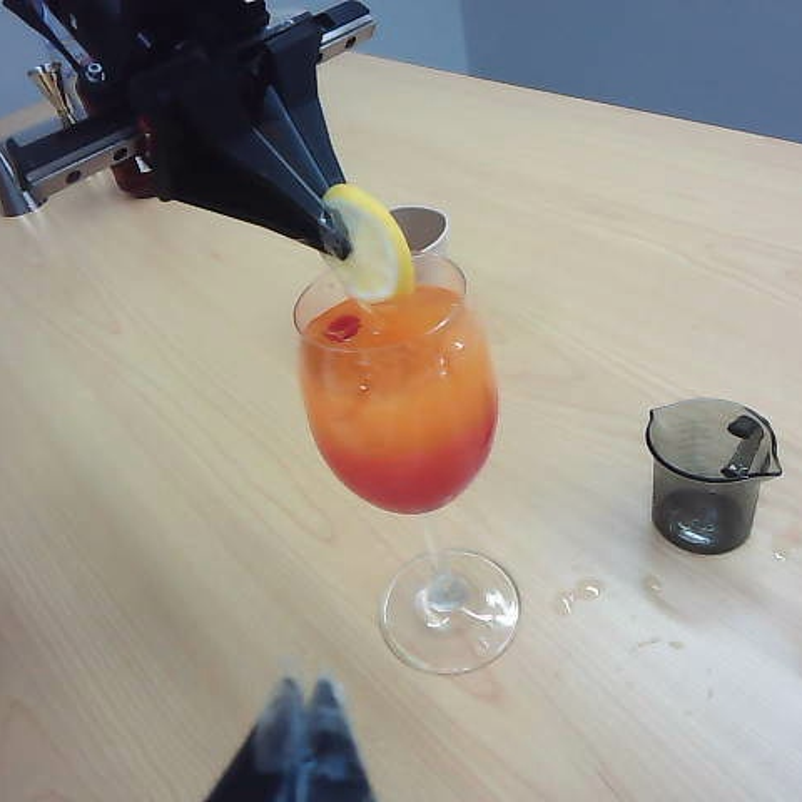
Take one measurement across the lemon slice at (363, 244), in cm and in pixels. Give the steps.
Actual size: about 4.6 cm
Opposite edges: (340, 185), (385, 298)
Size in pixels = sqrt((385 - 340)^2 + (298 - 185)^2) = 122 px
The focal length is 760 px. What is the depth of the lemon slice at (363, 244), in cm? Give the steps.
Depth = focal length * actual size / size in pixels = 760 * 4.6 / 122 = 28.7 cm
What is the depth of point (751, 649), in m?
0.36
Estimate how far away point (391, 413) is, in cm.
26.7
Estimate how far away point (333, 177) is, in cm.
29.7
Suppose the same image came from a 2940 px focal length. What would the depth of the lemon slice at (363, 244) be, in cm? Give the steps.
Depth = focal length * actual size / size in pixels = 2940 * 4.6 / 122 = 110.9 cm
